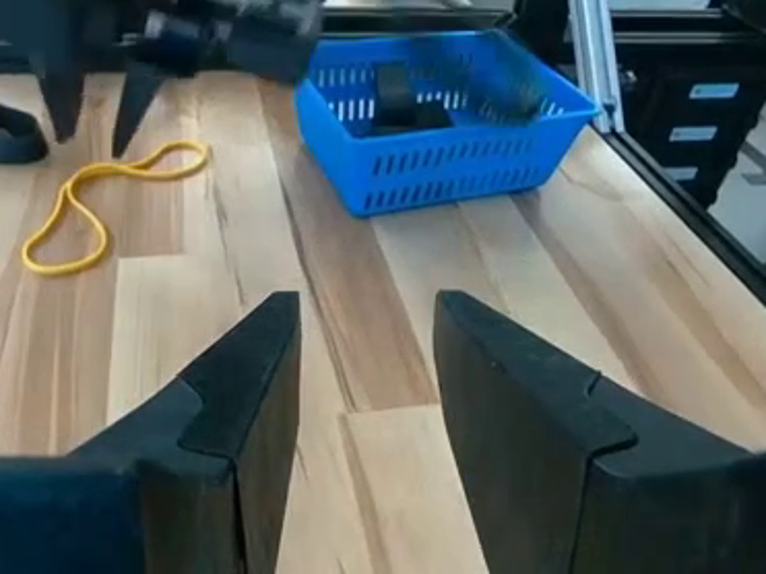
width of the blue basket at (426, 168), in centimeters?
Approximately 16.5 centimeters
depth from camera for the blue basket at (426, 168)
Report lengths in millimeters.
Approximately 351 millimeters
